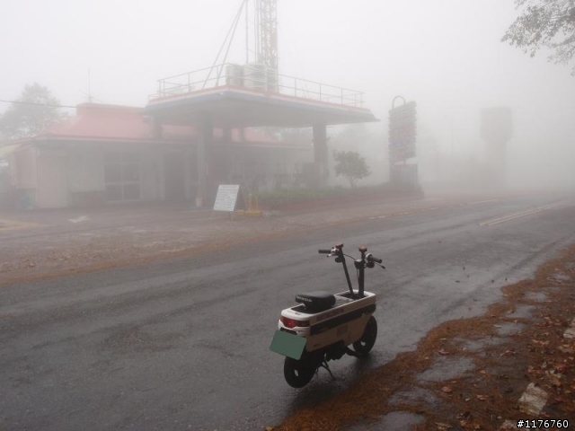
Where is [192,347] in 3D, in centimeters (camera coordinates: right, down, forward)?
(-112, 156, 581)

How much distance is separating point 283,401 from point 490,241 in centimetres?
1097

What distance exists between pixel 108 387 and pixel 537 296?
22.1 feet

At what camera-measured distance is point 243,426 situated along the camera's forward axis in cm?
407

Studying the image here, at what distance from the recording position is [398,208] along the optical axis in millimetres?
24672

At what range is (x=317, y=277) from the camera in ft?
31.3

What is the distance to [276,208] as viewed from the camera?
21469mm

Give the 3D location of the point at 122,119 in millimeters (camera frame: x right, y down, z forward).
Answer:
(-9926, -5761, 29625)

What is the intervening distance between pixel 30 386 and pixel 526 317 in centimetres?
626

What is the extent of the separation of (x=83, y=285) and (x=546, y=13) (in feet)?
48.2

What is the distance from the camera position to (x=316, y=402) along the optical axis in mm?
4492

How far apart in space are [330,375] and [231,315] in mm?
2364

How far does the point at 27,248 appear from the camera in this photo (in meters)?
13.1

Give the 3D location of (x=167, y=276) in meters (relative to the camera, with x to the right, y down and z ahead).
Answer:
(-2.37, 1.20, 9.70)

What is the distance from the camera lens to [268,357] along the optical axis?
5535mm

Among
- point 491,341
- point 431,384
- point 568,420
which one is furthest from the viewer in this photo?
point 491,341

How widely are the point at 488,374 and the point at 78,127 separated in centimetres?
2599

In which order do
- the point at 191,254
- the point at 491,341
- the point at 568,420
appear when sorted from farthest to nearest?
the point at 191,254, the point at 491,341, the point at 568,420

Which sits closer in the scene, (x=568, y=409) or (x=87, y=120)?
(x=568, y=409)

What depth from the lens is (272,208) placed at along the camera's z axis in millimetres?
21438

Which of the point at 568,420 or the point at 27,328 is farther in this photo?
the point at 27,328

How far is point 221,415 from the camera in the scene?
4234mm

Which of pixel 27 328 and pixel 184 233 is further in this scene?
pixel 184 233
